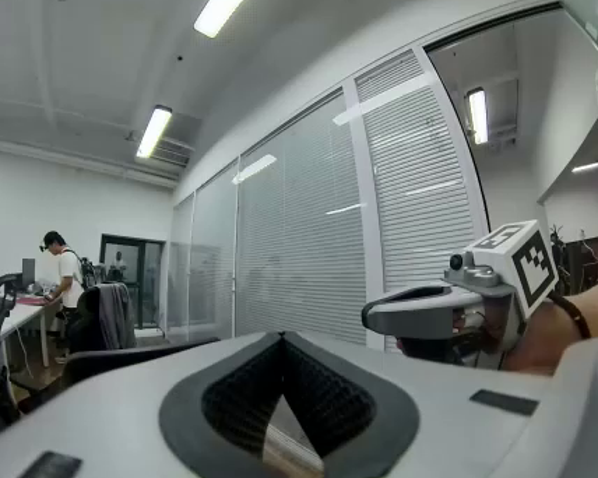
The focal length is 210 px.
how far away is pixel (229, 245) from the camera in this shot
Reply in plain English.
From the viewpoint of this photo, pixel (229, 245) is 2068 mm away.

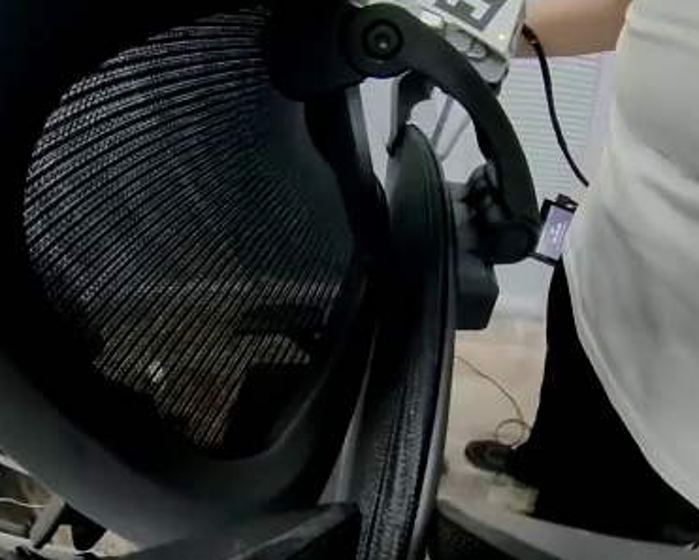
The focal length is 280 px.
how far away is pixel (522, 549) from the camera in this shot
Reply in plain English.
From the viewpoint of this photo, pixel (522, 549) is 39 mm away.

